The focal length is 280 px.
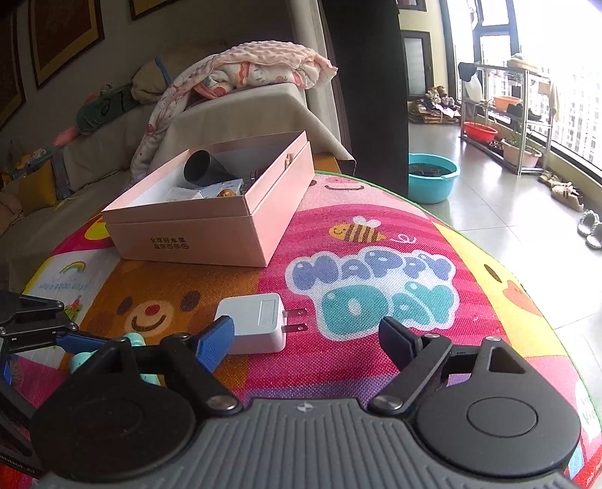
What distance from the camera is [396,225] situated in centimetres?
26.5

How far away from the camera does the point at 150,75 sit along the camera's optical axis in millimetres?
857

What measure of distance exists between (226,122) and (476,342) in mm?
494

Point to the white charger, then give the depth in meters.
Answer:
(256, 323), 0.161 meters

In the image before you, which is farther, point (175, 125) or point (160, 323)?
point (175, 125)

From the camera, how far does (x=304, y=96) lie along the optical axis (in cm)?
62.7

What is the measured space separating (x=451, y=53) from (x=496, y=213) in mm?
2709

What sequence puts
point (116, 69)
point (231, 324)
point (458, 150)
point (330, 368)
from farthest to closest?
point (458, 150) > point (116, 69) > point (330, 368) > point (231, 324)

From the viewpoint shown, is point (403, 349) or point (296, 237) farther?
point (296, 237)

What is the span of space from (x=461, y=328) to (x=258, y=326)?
0.132 m

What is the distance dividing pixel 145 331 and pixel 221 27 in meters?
1.295

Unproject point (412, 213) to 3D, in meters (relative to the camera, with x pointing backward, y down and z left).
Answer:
(-0.297, -0.045, -0.121)

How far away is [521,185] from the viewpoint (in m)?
1.372

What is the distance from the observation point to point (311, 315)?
18.7 centimetres

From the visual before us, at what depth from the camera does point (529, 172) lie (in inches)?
56.38

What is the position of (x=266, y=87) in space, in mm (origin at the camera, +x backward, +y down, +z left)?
(-468, -320, 73)

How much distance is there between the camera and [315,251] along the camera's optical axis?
0.794 feet

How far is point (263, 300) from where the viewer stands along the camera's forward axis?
0.176m

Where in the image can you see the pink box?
(210,222)
